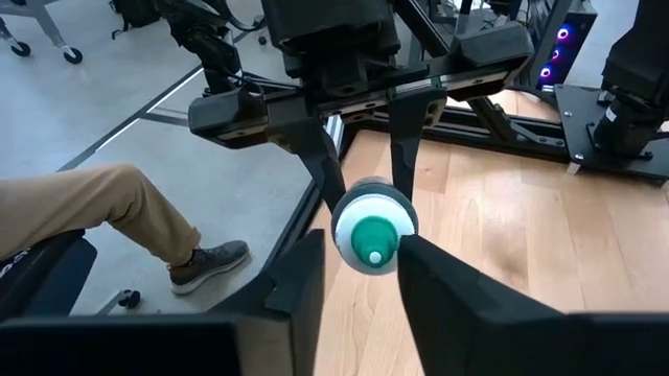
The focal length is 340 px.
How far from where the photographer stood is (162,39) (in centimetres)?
308.7

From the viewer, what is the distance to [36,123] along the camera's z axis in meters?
2.154

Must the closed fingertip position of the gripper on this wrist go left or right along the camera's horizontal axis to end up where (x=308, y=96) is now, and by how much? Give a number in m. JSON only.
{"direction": "left", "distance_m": 0.024}

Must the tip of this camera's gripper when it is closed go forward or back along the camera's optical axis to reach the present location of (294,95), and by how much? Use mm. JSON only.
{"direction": "forward", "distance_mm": 77}

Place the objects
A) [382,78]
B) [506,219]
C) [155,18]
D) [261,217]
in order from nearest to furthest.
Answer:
[382,78], [506,219], [261,217], [155,18]

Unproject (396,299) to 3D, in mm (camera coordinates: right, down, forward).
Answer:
(62, 111, 331)

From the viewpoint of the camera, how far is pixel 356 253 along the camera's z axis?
0.358 ft

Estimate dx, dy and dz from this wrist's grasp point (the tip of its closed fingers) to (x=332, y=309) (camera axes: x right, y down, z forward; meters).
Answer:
(-0.010, 0.101, 0.218)

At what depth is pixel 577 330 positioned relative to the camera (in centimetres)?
3.7

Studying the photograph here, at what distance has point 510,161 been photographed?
0.470 meters

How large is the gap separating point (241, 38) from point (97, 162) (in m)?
1.725

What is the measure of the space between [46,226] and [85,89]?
7.413ft

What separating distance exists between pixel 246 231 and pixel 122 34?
2.876 m

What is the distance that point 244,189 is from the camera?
1.634 metres

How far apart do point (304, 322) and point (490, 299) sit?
0.120 feet

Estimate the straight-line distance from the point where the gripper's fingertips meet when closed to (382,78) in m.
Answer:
0.107

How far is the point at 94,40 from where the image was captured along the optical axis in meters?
3.115

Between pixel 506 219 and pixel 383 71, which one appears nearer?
pixel 383 71

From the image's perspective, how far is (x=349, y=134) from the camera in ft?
1.708

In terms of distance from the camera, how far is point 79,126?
6.949 ft

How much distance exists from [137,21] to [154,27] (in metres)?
0.187

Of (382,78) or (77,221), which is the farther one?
(77,221)

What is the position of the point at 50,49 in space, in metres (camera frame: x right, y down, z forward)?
(-2.504, -1.207, 2.986)

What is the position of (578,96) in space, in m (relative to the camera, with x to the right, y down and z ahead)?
(0.392, -0.142, 0.537)

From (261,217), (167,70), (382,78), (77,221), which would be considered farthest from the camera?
(167,70)

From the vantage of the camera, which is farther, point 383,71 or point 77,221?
point 77,221

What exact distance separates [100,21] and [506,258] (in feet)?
14.355
